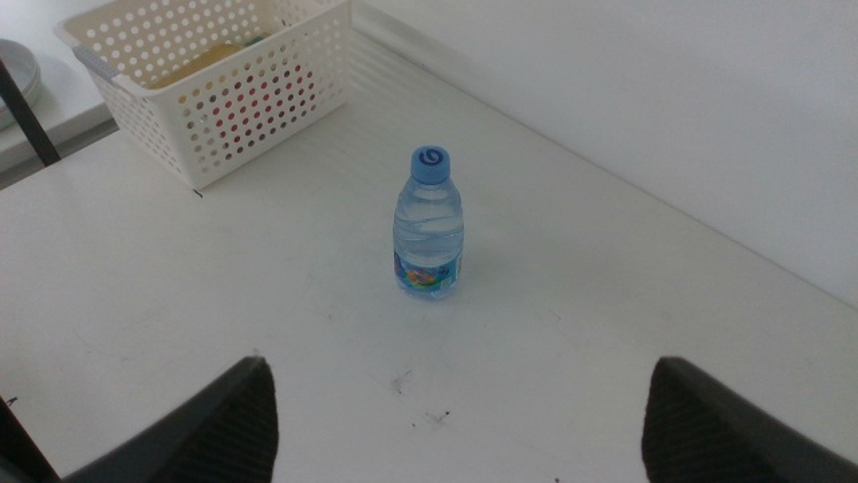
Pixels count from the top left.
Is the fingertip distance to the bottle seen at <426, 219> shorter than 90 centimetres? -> yep
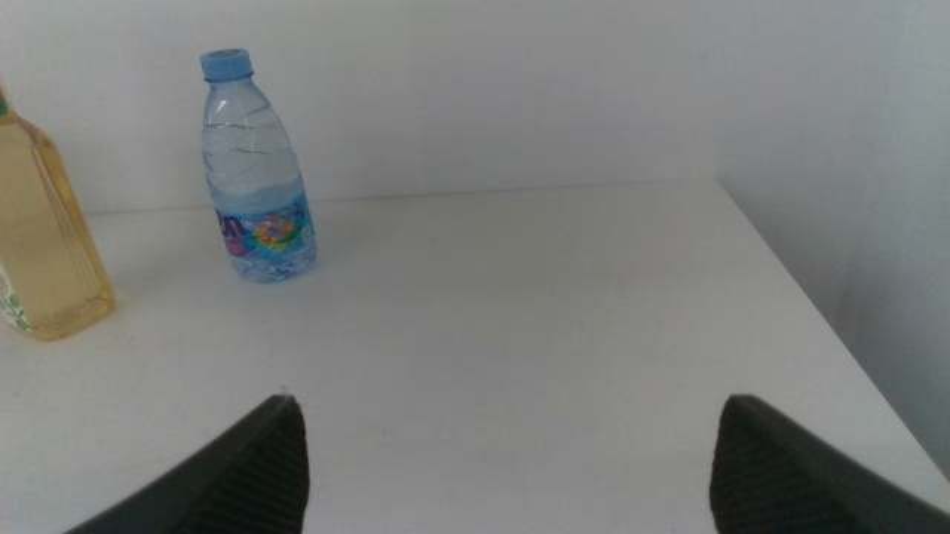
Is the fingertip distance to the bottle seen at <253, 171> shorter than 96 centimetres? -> yep
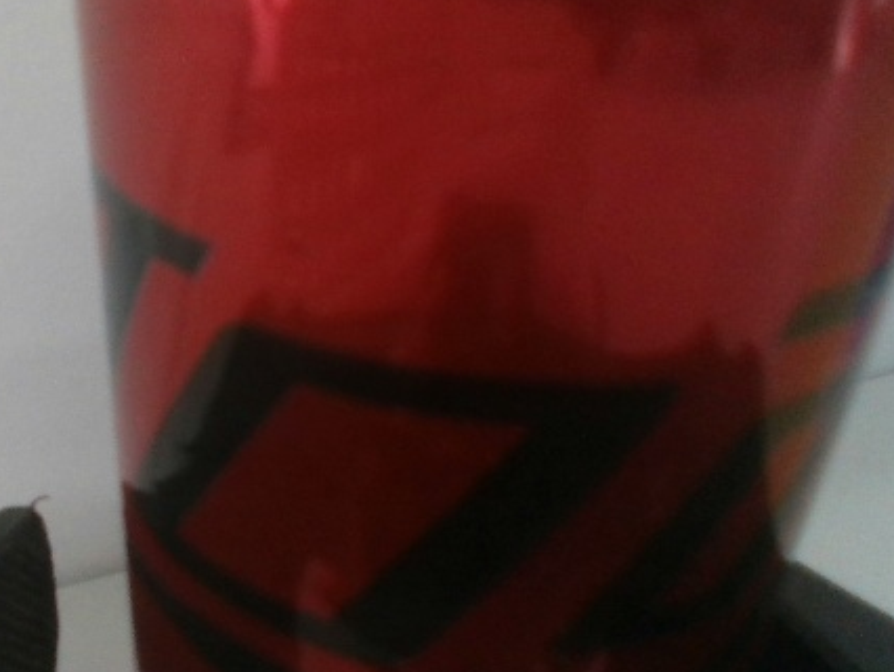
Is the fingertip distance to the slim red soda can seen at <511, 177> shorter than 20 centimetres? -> yep
